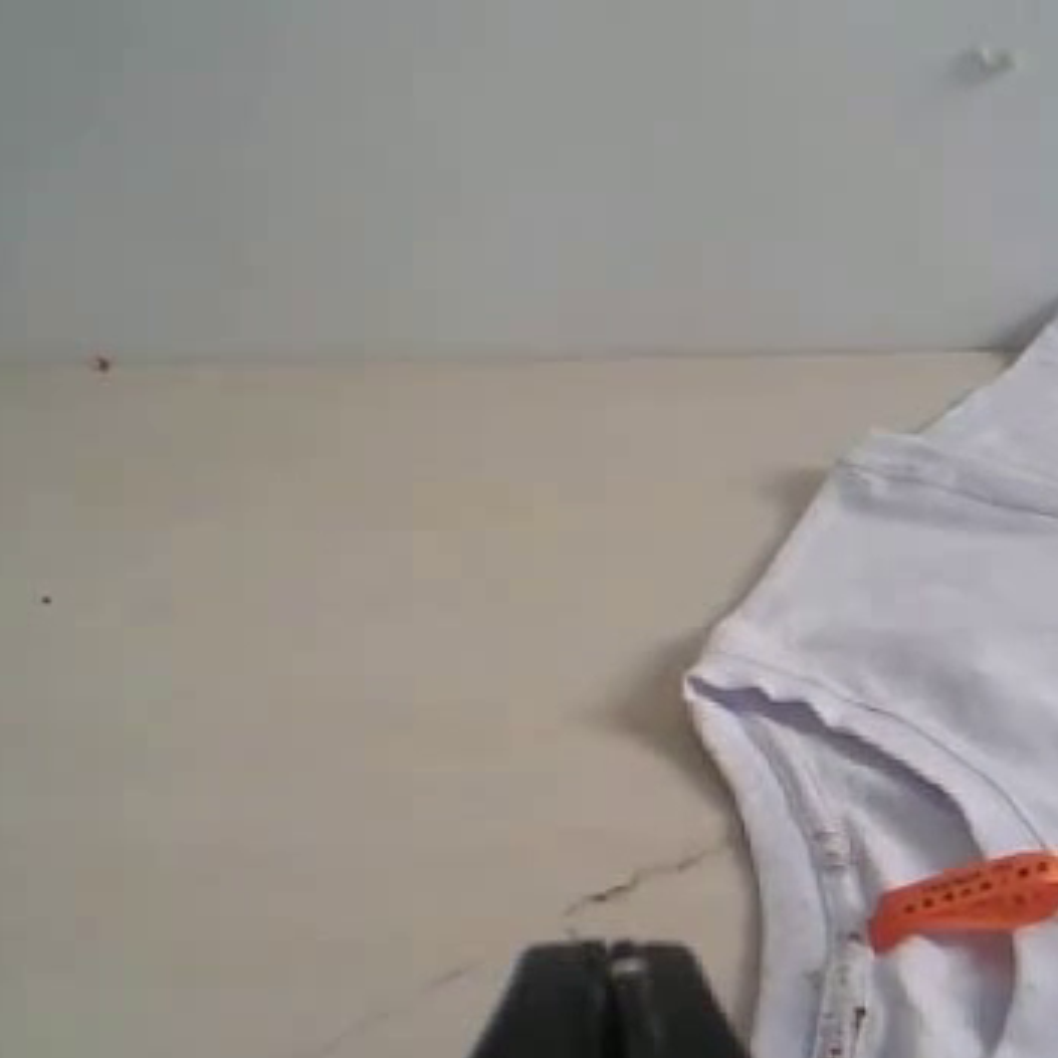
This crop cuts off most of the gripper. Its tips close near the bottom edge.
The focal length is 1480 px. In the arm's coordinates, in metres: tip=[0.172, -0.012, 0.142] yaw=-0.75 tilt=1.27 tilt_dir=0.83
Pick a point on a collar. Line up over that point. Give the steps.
Collar: pixel (848, 902)
Spot straight below the gripper: below the picture
Error right in the picture ≈ 0.059 m
Error up in the picture ≈ 0.185 m
Picture right, in the arm's axes = (cos(yaw), sin(yaw)) = (cos(-0.75), sin(-0.75)) = (0.732, -0.682)
Picture up, in the arm's axes = (-sin(yaw), cos(yaw)) = (0.682, 0.732)
Move = error right · picture right + error up · picture up = 0.059 · (0.732, -0.682) + 0.185 · (0.682, 0.732) = (0.169, 0.095) m
New position = tip + move = (0.172, -0.012) + (0.169, 0.095) = (0.341, 0.083) m
Distance to move = √(0.169² + 0.095²) = 0.194 m
Lined up before the move (within 0.02 m)? 0.194 ≥ 0.02, so no
